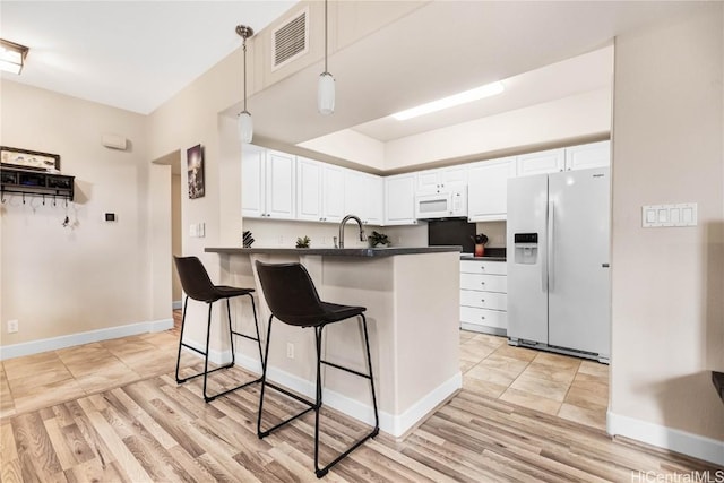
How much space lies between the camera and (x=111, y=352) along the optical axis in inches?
131

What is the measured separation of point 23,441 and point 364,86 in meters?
2.98

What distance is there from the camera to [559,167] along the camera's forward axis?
12.3 ft

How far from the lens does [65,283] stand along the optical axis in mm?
3453

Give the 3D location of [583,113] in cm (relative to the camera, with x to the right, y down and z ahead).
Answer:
(233, -135, 348)

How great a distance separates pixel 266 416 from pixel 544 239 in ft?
9.68

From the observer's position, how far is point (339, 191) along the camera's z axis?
4.61 m

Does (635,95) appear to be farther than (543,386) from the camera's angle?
No

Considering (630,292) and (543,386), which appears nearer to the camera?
(630,292)

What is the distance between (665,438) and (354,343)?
1.66m

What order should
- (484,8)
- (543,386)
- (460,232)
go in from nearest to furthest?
1. (484,8)
2. (543,386)
3. (460,232)

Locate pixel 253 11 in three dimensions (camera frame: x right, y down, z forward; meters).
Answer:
(-0.73, -1.56, 2.24)

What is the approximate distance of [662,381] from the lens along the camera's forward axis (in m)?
1.67

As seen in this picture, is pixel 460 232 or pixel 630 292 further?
pixel 460 232

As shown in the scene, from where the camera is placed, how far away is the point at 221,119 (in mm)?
2953

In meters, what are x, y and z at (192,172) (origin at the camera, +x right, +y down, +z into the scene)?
(-1.63, -0.66, 3.17)

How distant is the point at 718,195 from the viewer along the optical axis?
60.2 inches

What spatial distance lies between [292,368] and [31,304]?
9.53 ft

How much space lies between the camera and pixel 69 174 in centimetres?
347

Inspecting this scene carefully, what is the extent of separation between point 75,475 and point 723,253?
320 cm

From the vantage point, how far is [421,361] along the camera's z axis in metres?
2.06

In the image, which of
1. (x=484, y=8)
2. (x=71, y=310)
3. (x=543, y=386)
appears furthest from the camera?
(x=71, y=310)

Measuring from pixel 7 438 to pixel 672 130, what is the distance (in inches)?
154
